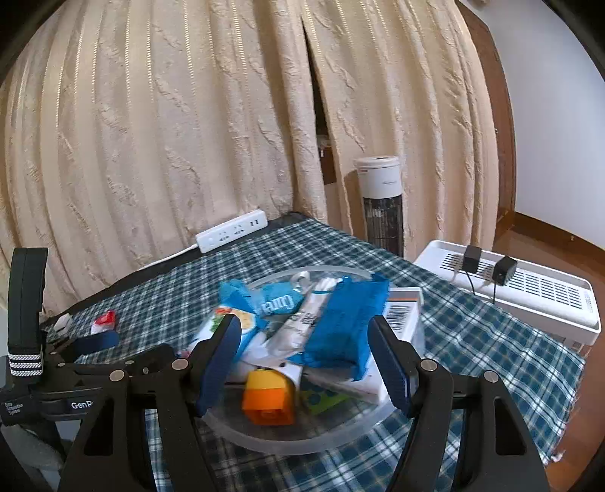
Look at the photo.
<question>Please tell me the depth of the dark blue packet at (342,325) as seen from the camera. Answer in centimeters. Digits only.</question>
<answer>15.7</answer>
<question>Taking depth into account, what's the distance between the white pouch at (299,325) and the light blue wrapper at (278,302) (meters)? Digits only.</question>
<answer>0.057</answer>
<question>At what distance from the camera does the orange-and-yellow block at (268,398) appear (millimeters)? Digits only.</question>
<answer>148</answer>
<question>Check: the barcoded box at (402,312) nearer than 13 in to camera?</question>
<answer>Yes</answer>
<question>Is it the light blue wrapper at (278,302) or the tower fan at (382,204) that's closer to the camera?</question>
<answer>light blue wrapper</answer>
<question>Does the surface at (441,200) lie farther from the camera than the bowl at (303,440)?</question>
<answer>Yes</answer>
